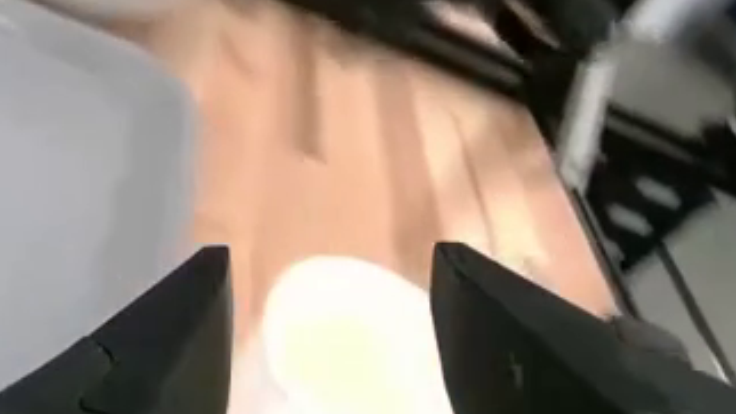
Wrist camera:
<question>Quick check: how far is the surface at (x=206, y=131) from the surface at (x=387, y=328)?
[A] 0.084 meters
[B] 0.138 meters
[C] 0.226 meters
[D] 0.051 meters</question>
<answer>C</answer>
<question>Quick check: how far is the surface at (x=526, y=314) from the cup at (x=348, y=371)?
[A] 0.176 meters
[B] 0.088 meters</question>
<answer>A</answer>
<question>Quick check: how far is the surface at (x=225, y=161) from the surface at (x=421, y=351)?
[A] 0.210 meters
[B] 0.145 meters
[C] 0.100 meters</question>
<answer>A</answer>
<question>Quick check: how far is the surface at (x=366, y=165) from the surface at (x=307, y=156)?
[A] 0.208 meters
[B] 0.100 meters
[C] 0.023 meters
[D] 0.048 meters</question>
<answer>D</answer>
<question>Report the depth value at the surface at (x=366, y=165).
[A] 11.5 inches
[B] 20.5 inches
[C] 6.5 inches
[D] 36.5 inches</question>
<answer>B</answer>
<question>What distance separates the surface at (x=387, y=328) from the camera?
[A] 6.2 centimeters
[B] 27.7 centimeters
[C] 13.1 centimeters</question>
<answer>B</answer>
